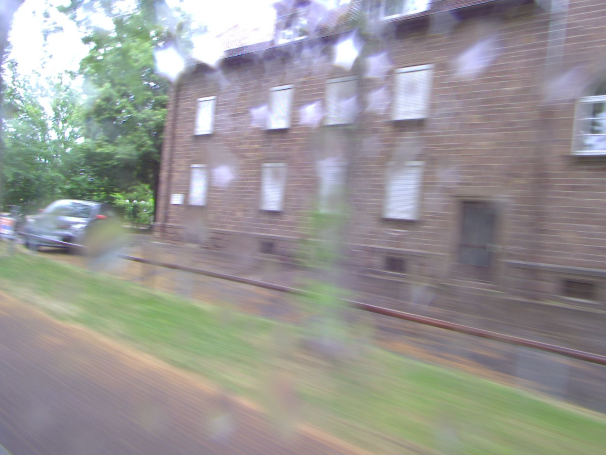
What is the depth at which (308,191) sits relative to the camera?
1466 centimetres

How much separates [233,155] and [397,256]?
27.9ft

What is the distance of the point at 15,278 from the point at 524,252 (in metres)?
12.2

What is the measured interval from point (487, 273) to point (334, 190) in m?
5.79

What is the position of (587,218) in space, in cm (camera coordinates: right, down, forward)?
(765, -22, 1029)

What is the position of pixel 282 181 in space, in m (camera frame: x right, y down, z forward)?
(-0.85, -1.83, 15.35)

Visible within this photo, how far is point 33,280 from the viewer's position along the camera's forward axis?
6.31m

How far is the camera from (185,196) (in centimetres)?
1816

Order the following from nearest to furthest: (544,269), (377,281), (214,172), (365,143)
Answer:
(365,143), (544,269), (377,281), (214,172)

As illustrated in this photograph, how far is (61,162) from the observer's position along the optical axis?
21.7 metres

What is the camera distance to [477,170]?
11.7 metres

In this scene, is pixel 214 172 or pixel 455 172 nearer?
pixel 455 172

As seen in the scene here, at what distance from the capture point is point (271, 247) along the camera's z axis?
50.7ft

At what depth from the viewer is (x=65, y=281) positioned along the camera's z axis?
653cm

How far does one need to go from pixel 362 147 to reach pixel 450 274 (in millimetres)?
9185

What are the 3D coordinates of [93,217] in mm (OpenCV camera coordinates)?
(-6201, -290, 10907)

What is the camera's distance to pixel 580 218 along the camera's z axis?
1037cm

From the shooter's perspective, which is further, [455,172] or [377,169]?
[377,169]

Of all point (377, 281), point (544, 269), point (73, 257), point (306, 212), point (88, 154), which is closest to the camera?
point (73, 257)

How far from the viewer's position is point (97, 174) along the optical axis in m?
22.6

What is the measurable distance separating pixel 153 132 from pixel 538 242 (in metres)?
21.2

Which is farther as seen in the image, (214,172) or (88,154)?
(88,154)

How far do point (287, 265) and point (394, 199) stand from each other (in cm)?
459
